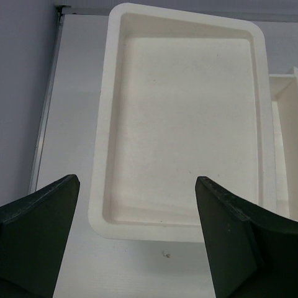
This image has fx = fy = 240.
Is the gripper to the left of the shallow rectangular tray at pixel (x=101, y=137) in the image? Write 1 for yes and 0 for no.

0

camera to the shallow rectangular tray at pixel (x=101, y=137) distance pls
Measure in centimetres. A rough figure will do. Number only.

25

